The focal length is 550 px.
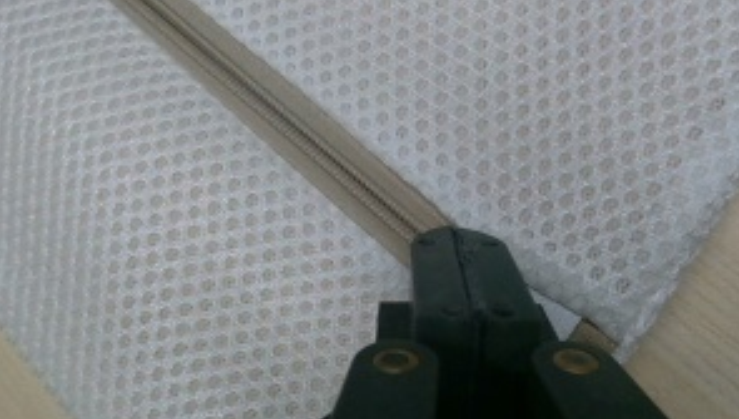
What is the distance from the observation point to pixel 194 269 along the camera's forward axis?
128mm

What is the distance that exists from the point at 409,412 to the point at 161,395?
0.083 meters

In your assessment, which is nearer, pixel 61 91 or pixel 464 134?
pixel 464 134

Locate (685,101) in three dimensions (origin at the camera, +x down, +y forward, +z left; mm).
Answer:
(-22, 107, -64)

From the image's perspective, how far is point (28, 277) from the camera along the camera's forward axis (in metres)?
0.138

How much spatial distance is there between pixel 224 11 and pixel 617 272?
10.9 cm

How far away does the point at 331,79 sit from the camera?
12.9 cm

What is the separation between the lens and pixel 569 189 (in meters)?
0.093

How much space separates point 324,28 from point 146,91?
48mm

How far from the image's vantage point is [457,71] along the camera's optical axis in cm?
12.1

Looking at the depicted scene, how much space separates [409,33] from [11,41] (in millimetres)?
105

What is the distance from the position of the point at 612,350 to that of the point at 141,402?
0.102 m

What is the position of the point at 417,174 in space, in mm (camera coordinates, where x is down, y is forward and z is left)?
(-7, 114, -10)

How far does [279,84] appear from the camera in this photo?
0.132m

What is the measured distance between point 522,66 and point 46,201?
0.385ft

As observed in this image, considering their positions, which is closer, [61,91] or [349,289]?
[349,289]

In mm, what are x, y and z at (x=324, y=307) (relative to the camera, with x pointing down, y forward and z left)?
(18, 100, 8)

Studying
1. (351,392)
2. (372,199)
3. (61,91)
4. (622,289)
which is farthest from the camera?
(61,91)

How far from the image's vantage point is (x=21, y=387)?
0.440ft

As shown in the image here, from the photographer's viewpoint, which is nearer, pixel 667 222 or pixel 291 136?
pixel 667 222

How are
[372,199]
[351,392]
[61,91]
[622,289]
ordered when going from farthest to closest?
[61,91], [372,199], [622,289], [351,392]

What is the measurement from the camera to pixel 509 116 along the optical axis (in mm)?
106

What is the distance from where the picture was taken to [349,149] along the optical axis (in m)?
0.125
